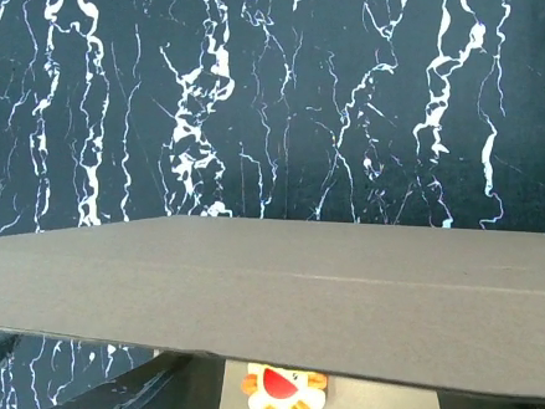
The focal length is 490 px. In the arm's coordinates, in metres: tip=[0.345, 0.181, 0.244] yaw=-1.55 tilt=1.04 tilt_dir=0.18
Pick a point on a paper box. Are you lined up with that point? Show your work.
Paper box: at (406, 313)
Going straight down, the gripper lands at: (326, 333)
Gap right in the image ≈ 0.027 m
Gap up in the image ≈ 0.004 m
Image right, in the arm's axes = (cos(yaw), sin(yaw)) = (cos(-1.55), sin(-1.55)) = (0.021, -1.000)
Image up, in the arm's axes = (-sin(yaw), cos(yaw)) = (1.000, 0.021)
Move = gap right · image right + gap up · image up = 0.027 · (0.021, -1.000) + 0.004 · (1.000, 0.021) = (0.005, -0.027) m
Goal = tip + move = (0.345, 0.181) + (0.005, -0.027) = (0.350, 0.154) m
Distance to move = √(0.005² + (-0.027)²) = 0.027 m
Lined up (within 0.02 m)? 0.027 ≥ 0.02, so no
